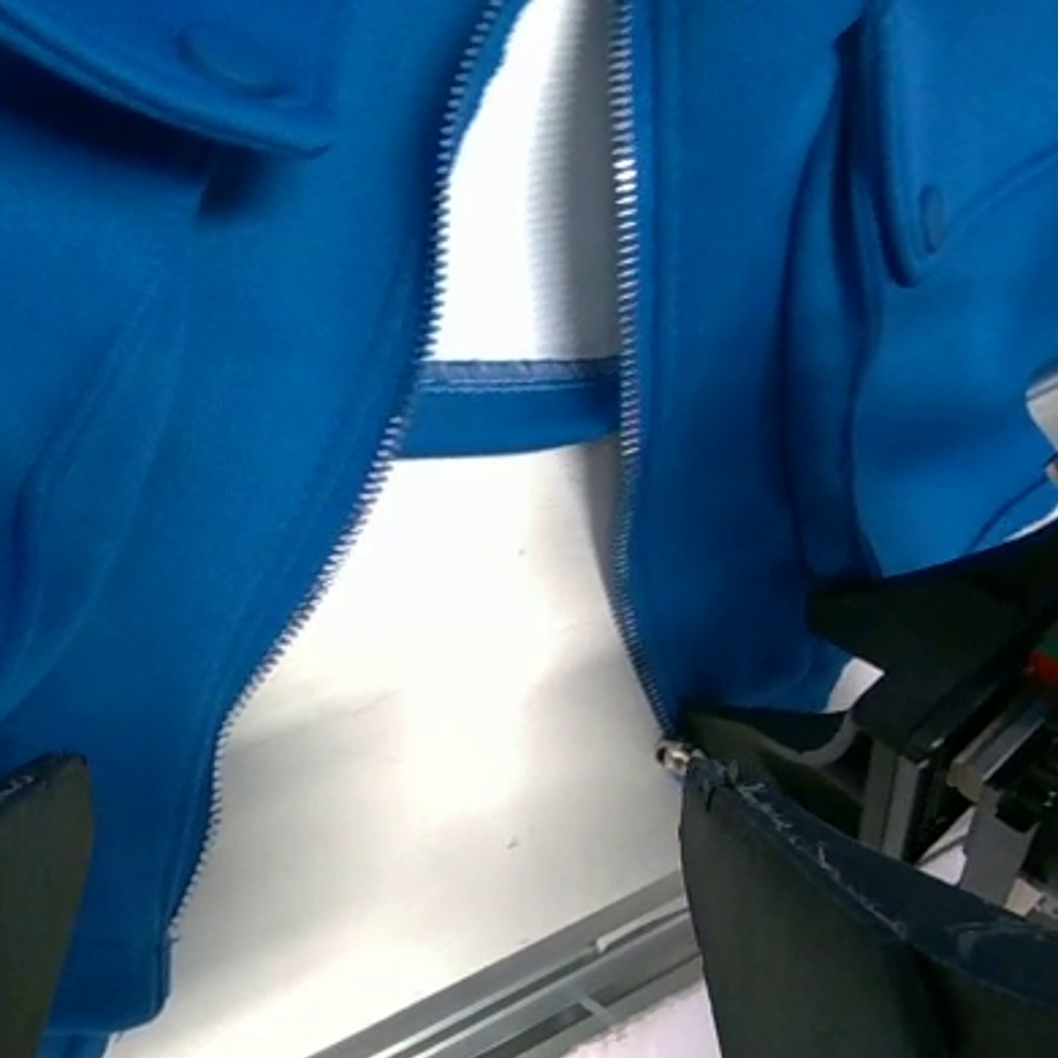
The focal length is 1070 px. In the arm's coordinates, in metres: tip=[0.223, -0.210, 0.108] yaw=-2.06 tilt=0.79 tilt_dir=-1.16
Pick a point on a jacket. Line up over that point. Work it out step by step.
Jacket: at (1, 324)
Going straight down, the gripper lands at: (198, 655)
Gap right in the picture ≈ -0.032 m
Gap up in the picture ≈ 0.061 m
Picture right, in the arm's axes = (cos(yaw), sin(yaw)) = (cos(-2.06), sin(-2.06)) = (-0.470, -0.883)
Picture up, in the arm's axes = (-sin(yaw), cos(yaw)) = (0.883, -0.470)
Move = gap right * picture right + gap up * picture up = -0.032 * (-0.470, -0.883) + 0.061 * (0.883, -0.470) = (0.069, 0.000) m
New position = tip + move = (0.223, -0.210) + (0.069, 0.000) = (0.292, -0.210) m
Distance to move = sqrt(0.069^2 + 0.000^2) = 0.069 m
Lined up before the move (within 0.02 m)? 0.069 >= 0.02, so no
